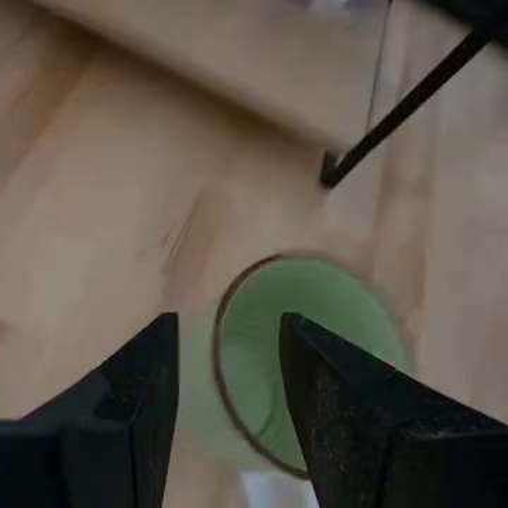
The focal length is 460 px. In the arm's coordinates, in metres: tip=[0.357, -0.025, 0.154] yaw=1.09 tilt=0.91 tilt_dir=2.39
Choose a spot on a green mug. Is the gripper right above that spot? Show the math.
Green mug: at (234, 414)
Spot straight below the gripper: (119, 436)
Offset right in the image ≈ 0.022 m
Offset up in the image ≈ -0.007 m (as if seen from straight overhead; perspective puts the point's pixel above the landing spot)
Image right, in the arm's axes = (cos(yaw), sin(yaw)) = (cos(1.09), sin(1.09)) = (0.462, 0.887)
Image up, in the arm's axes = (-sin(yaw), cos(yaw)) = (-0.887, 0.462)
Move = offset right × image right + offset up × image up = 0.022 × (0.462, 0.887) + (-0.007) × (-0.887, 0.462) = (0.016, 0.016) m
New position = tip + move = (0.357, -0.025) + (0.016, 0.016) = (0.373, -0.009) m
Length of the move = √(0.016² + 0.016²) = 0.023 m
Lined up (within 0.02 m)? 0.023 ≥ 0.02, so no
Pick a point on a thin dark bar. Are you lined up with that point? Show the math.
Thin dark bar: at (404, 113)
Spot straight below the gripper: (119, 436)
Offset right in the image ≈ 0.141 m
Offset up in the image ≈ 0.176 m
Image right, in the arm's axes = (cos(yaw), sin(yaw)) = (cos(1.09), sin(1.09)) = (0.462, 0.887)
Image up, in the arm's axes = (-sin(yaw), cos(yaw)) = (-0.887, 0.462)
Move = offset right × image right + offset up × image up = 0.141 × (0.462, 0.887) + 0.176 × (-0.887, 0.462) = (-0.091, 0.206) m
New position = tip + move = (0.357, -0.025) + (-0.091, 0.206) = (0.266, 0.181) m
Length of the move = √((-0.091)² + 0.206²) = 0.225 m
Lined up (within 0.02 m)? 0.225 ≥ 0.02, so no
